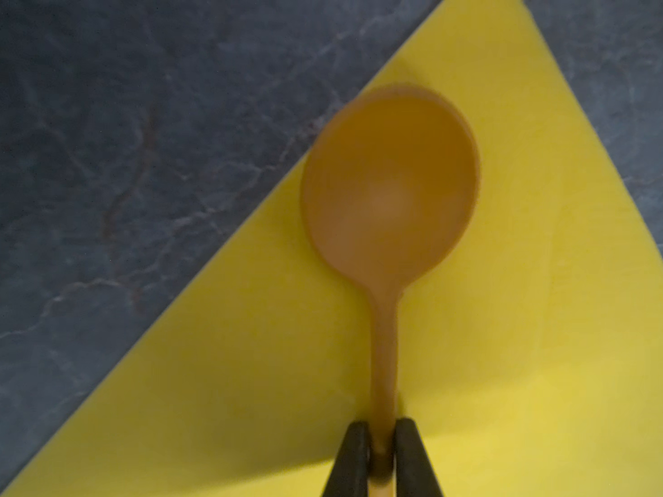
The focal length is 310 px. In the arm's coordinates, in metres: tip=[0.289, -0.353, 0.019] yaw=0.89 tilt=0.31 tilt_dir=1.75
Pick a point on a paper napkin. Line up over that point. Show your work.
Paper napkin: at (546, 328)
Going straight down, the gripper lands at: (370, 433)
Error right in the image ~ 0.059 m
Error up in the image ~ 0.029 m
Image right, in the arm's axes = (cos(yaw), sin(yaw)) = (cos(0.89), sin(0.89)) = (0.629, 0.777)
Image up, in the arm's axes = (-sin(yaw), cos(yaw)) = (-0.777, 0.629)
Move = error right * image right + error up * image up = 0.059 * (0.629, 0.777) + 0.029 * (-0.777, 0.629) = (0.015, 0.064) m
Target = tip + move = (0.289, -0.353) + (0.015, 0.064) = (0.304, -0.289) m
Length of the move = sqrt(0.015**2 + 0.064**2) = 0.066 m
Lined up before the move (within 0.02 m)? 0.066 >= 0.02, so no
